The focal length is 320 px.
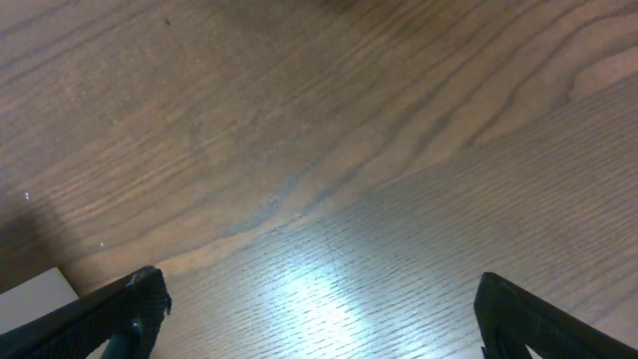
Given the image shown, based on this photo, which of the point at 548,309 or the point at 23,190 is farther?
the point at 23,190

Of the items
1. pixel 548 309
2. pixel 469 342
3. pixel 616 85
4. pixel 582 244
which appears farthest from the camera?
pixel 469 342

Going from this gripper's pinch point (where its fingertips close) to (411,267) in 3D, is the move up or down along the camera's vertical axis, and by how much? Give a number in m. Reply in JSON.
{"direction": "down", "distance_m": 0.035}

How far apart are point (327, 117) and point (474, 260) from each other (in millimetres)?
155

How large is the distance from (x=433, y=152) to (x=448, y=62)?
2.46 inches

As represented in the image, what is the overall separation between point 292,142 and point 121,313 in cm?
17.6

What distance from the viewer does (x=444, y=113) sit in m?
0.23

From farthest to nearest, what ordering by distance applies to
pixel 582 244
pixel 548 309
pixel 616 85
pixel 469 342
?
pixel 469 342 → pixel 582 244 → pixel 616 85 → pixel 548 309

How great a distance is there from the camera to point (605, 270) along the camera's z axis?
239 millimetres

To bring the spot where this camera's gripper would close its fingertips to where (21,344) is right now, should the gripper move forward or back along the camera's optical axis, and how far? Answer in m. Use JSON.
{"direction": "back", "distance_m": 0.038}

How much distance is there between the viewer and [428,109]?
0.23 meters

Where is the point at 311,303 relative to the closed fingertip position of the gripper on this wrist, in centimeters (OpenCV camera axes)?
(-0.4, 6.7, 16.6)

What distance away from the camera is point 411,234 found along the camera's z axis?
0.24 metres

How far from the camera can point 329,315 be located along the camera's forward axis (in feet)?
0.86

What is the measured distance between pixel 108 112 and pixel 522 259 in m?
0.34

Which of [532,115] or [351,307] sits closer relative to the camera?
[532,115]

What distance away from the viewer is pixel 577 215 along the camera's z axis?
23.3 centimetres

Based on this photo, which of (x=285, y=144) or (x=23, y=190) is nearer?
(x=285, y=144)

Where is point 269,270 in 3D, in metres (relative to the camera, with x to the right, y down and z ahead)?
(-0.037, 0.074, 0.259)

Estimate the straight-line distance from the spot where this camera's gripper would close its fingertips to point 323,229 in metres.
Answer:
0.15

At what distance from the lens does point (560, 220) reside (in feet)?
0.77

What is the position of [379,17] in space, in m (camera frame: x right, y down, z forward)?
(0.043, -0.110, 0.220)

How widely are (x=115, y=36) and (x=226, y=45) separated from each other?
0.277 ft

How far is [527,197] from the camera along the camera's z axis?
234mm

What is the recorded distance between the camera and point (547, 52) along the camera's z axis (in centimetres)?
21.6

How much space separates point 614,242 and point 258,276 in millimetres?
268

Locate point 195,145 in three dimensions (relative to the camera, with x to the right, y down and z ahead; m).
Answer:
(-0.091, -0.025, 0.245)
